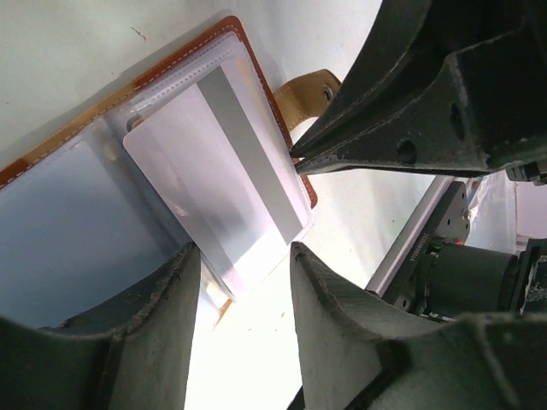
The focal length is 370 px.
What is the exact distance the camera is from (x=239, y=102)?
0.147 m

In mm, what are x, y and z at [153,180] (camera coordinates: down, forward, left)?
(-8, 123, 41)

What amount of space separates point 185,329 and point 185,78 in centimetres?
8.6

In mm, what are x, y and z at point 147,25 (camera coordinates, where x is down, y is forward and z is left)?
(-65, 129, 45)

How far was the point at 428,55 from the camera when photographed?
0.096 m

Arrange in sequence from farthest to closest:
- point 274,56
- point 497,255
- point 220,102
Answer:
point 497,255
point 274,56
point 220,102

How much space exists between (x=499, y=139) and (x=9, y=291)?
126 mm

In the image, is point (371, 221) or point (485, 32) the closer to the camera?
point (485, 32)

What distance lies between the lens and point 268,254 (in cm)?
17.0

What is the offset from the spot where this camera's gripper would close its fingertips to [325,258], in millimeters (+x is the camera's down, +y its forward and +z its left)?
(15, 80, -44)

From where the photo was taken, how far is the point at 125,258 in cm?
12.2

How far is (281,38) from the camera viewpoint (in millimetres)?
179

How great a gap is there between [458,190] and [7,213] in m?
0.363

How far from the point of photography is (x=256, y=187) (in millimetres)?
159

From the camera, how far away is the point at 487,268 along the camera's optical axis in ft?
0.951

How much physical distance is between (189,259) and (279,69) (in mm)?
108

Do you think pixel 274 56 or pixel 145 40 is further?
pixel 274 56

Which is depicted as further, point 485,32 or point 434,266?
point 434,266

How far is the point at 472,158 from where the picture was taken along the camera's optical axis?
0.262ft

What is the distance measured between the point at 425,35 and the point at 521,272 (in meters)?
0.259

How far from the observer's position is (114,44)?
0.397ft

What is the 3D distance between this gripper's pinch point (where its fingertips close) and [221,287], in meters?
0.021

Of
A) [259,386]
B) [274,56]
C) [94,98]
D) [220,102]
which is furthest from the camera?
[259,386]

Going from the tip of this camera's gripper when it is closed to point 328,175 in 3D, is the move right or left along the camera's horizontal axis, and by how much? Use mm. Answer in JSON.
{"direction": "right", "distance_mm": 45}

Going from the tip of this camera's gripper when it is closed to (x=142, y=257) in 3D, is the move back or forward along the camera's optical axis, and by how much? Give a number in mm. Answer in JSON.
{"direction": "back", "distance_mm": 22}

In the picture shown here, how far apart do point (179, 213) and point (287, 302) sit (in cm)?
10.1

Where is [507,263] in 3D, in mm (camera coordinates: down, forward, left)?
(44, 288, -176)
